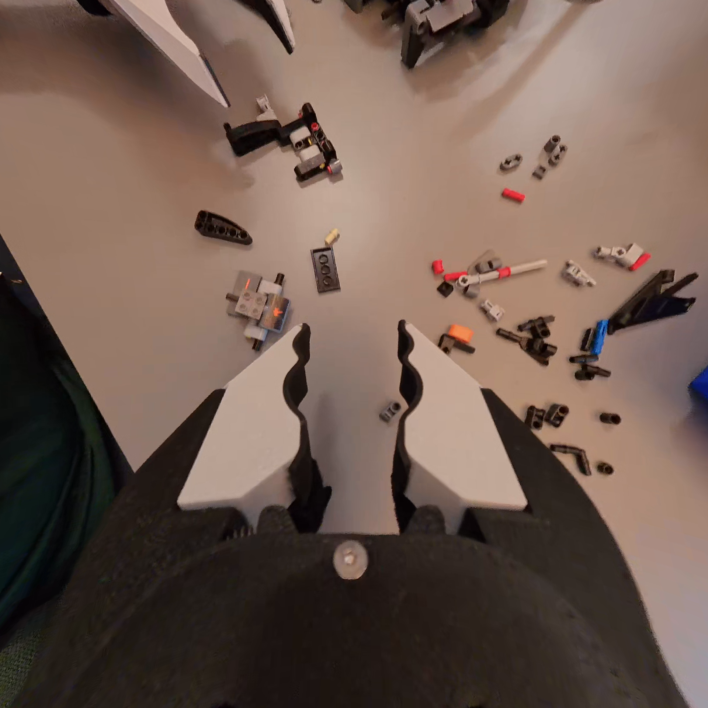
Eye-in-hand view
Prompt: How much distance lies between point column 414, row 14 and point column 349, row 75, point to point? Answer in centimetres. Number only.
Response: 5.5

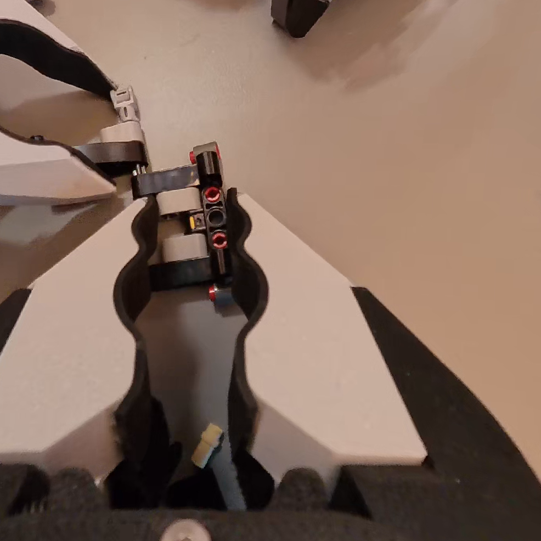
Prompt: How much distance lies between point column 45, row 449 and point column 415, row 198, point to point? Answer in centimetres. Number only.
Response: 13.6

